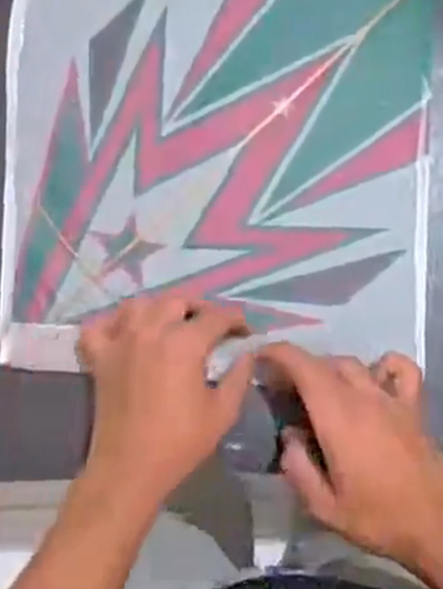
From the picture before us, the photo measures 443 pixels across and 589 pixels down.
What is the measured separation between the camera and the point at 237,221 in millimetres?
625

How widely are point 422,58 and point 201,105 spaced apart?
0.17m

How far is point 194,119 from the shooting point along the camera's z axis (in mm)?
628

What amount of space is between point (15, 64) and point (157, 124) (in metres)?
0.12

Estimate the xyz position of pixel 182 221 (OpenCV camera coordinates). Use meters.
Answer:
(-0.030, -0.056, 0.624)

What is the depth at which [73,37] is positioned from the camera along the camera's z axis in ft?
2.04

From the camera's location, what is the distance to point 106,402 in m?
0.54

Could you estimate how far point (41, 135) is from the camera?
2.041ft

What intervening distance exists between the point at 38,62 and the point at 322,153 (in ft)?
0.76

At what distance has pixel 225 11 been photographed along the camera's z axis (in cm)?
63.0

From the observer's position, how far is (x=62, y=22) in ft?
2.04

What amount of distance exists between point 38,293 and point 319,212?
0.22m

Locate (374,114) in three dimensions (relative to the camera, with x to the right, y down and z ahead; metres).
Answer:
(0.119, -0.140, 0.624)

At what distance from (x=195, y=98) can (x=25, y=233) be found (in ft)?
0.55

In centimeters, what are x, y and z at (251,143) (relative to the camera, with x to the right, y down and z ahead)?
(2.3, -11.8, 62.9)

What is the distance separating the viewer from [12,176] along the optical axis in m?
0.62

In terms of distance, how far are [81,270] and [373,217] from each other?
0.736ft

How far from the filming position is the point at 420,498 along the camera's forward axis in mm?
540
